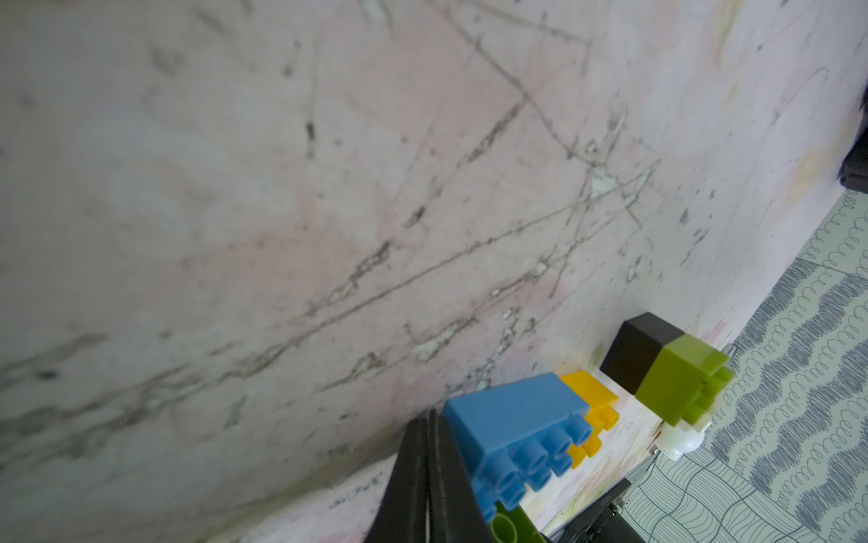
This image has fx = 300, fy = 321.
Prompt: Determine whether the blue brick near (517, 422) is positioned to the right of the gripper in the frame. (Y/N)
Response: Y

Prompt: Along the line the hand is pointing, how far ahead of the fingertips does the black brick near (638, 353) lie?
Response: 0.056 meters

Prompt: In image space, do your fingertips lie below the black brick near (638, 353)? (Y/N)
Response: Y

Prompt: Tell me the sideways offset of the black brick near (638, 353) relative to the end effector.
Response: right: 0.107 meters

